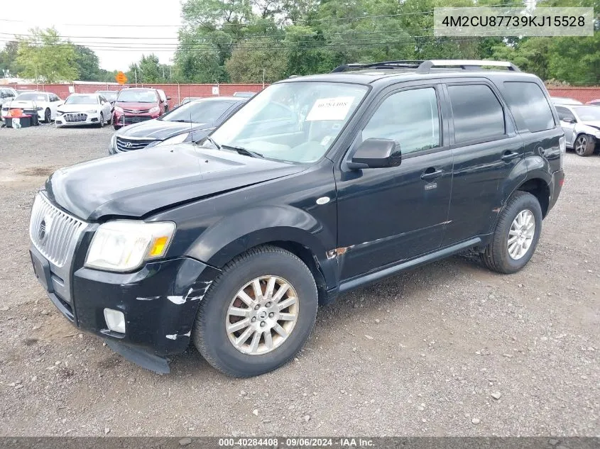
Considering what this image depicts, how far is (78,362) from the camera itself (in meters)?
3.34

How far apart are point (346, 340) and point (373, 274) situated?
0.51 m

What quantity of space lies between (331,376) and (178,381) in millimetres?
957

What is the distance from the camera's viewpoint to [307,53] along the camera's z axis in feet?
158

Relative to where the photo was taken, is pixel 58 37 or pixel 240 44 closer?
pixel 240 44

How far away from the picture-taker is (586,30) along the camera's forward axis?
126ft

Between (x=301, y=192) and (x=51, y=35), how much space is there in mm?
74116

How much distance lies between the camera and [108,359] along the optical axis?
133 inches

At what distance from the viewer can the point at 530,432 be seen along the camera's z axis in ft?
9.00

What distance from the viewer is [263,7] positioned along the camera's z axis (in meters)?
56.2

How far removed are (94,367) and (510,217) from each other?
3657 millimetres

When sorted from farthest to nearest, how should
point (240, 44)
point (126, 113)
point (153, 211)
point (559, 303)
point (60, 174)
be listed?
point (240, 44) → point (126, 113) → point (559, 303) → point (60, 174) → point (153, 211)

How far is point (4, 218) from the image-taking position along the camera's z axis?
6.69 meters

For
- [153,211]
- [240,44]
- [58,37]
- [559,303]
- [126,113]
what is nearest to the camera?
[153,211]

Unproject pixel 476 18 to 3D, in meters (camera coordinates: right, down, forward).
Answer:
(14.89, -17.40, 43.12)

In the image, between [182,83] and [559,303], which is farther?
[182,83]

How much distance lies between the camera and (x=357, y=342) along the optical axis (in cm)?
368

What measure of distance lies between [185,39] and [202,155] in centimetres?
5713

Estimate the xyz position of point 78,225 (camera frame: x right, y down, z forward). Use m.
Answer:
(-1.24, 0.00, 2.88)

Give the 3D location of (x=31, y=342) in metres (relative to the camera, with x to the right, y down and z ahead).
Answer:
(-1.87, 0.82, 3.57)

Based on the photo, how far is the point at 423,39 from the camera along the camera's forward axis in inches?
1859

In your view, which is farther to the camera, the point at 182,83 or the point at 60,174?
the point at 182,83

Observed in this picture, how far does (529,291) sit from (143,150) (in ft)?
11.6
